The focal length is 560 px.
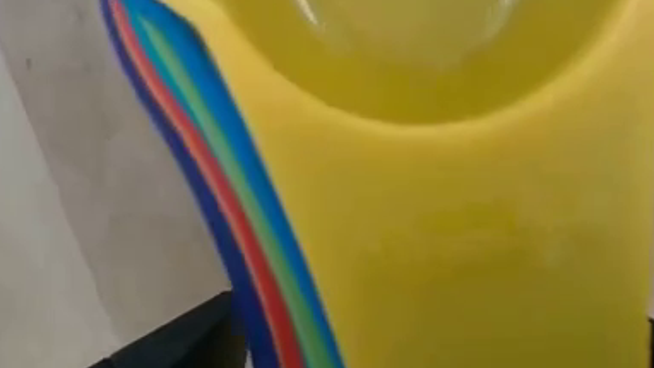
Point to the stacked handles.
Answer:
(457,338)

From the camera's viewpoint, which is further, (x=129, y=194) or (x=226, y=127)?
(x=129, y=194)

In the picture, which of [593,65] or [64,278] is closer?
[593,65]

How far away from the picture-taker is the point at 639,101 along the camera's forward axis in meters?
0.065

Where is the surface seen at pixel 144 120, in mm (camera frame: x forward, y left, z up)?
(134, 43, 15)

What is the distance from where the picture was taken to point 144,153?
5.30 inches

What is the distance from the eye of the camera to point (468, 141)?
6.4 centimetres

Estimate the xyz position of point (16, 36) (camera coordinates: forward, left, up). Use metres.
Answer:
(0.136, 0.072, 0.034)

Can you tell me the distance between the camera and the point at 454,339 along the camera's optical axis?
2.67 inches

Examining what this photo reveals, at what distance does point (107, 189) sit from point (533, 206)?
0.344 feet

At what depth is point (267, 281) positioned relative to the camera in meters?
0.072

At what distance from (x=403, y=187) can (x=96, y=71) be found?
0.097 metres

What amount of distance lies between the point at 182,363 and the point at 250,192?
2.5cm

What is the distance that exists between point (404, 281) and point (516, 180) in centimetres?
1.8

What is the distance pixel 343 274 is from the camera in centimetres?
6.8

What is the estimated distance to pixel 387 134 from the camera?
6.5 centimetres

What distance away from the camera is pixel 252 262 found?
72 mm
